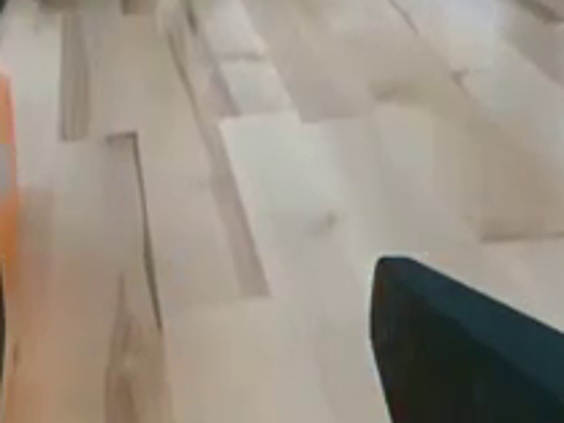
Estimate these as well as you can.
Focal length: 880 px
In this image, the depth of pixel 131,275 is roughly 34.6 centimeters.
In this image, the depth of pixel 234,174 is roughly 39.8 centimeters.
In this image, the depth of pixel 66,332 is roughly 32.0 centimeters.
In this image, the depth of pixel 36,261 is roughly 35.5 centimeters.
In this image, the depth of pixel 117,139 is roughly 42.7 centimeters.
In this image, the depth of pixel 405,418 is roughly 10.3 centimeters.
